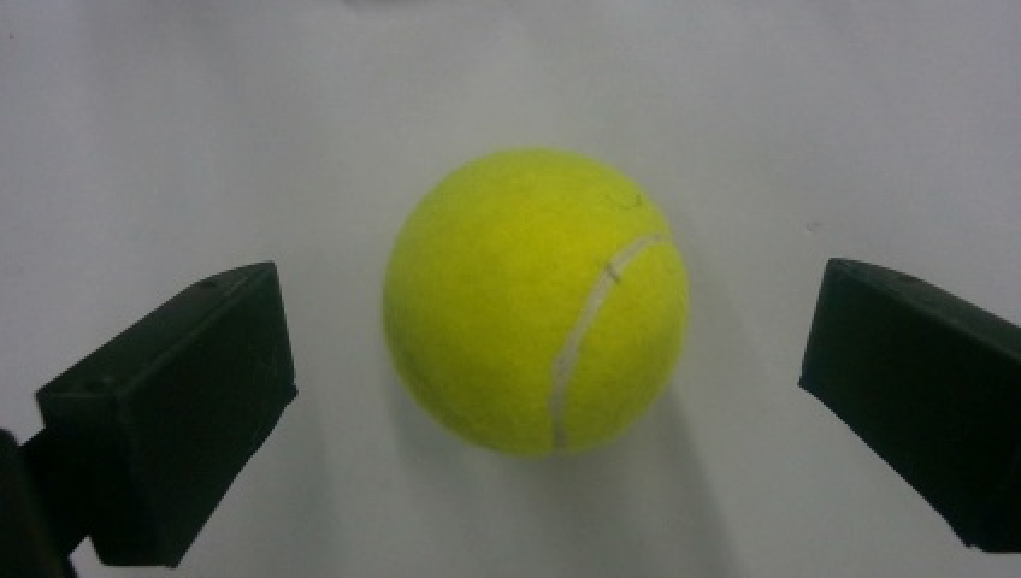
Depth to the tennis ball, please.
The camera is separated from the tennis ball by 8.7 centimeters.

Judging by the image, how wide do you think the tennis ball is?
For the tennis ball, the width is 5.9 centimeters.

